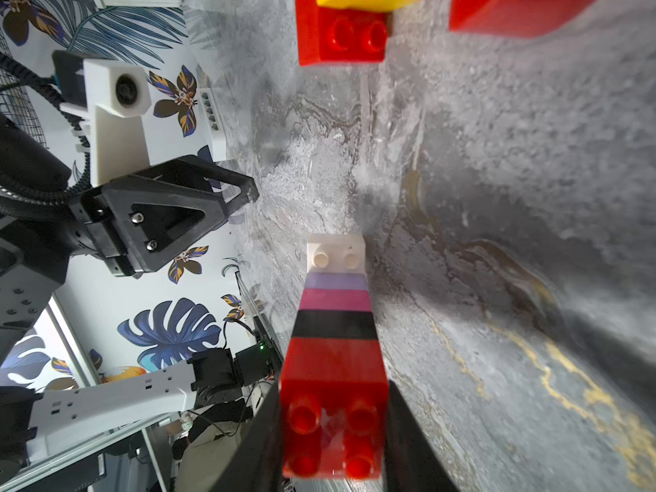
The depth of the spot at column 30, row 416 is 37.3 centimetres.
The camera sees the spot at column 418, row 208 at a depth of 12.0 centimetres.
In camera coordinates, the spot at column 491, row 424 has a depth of 11.4 centimetres.
